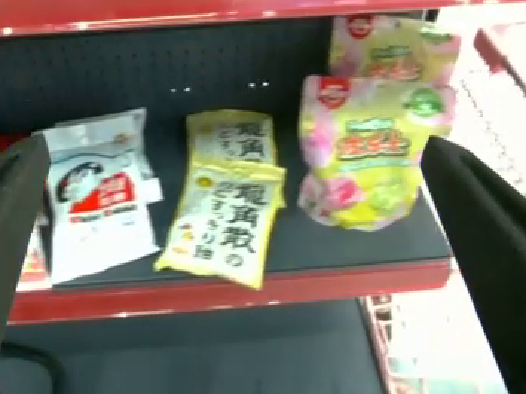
Across, is the yellow snack bag seen at 232,197 bigger than 270 millimeters? Answer: No
How far off is the yellow snack bag seen at 232,197 from whoever took this picture? Use a full sentence. Answer: The yellow snack bag seen at 232,197 is at a depth of 650 millimeters.
